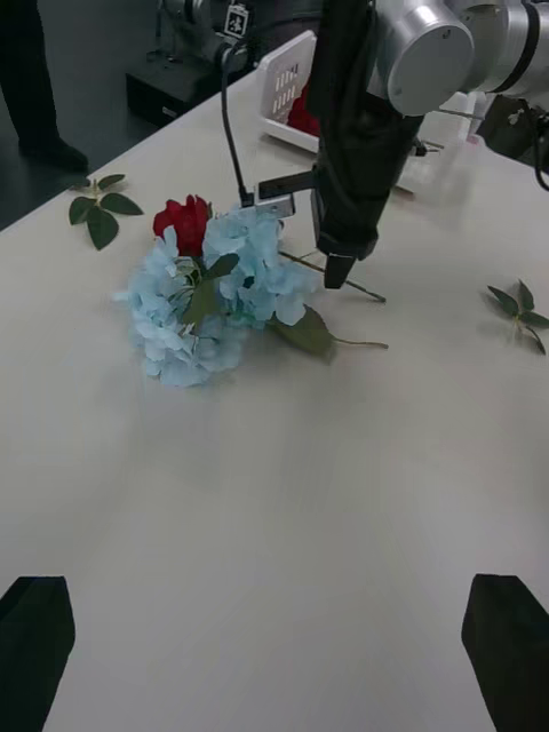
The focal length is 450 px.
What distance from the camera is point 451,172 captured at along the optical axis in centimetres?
90.0

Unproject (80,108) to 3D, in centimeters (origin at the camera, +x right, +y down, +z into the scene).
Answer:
(-96.4, -130.5, 223.8)

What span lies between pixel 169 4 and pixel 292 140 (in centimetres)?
164.1

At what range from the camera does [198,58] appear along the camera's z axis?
92.37 inches

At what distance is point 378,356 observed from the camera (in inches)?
21.47

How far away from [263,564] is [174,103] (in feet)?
7.722

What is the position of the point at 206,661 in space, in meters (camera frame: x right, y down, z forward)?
(-0.048, 0.216, 0.324)

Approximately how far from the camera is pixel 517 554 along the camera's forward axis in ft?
1.394

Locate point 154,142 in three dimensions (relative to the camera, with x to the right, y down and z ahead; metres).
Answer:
(-0.195, -0.374, 0.743)

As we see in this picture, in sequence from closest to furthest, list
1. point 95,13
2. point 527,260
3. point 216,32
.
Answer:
1. point 527,260
2. point 216,32
3. point 95,13

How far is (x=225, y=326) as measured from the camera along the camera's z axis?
51.3 cm

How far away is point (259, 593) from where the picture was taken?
0.359 metres

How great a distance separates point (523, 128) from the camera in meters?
3.176

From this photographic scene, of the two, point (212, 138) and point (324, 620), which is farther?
point (212, 138)

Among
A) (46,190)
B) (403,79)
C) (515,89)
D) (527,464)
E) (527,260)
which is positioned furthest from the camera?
(46,190)

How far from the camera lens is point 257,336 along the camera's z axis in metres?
0.526

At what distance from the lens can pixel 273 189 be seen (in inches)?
18.44

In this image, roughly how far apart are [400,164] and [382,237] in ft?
0.987

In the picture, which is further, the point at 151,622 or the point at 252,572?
the point at 252,572

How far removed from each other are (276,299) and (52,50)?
117.72 inches

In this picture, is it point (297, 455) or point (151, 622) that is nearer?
point (151, 622)

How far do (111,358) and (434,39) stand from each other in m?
0.389

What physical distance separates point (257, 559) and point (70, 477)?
0.175m
